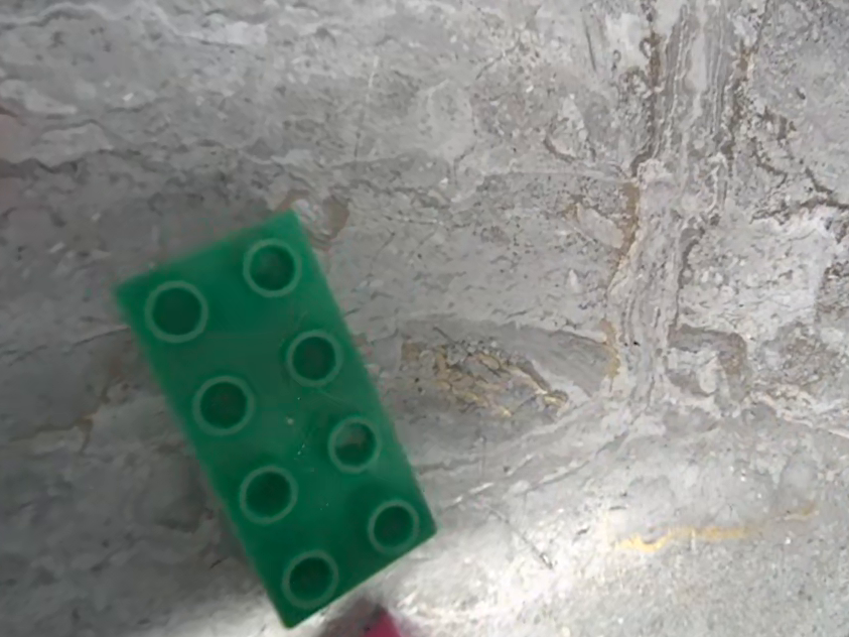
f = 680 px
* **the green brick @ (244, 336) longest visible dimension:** 6.2 centimetres
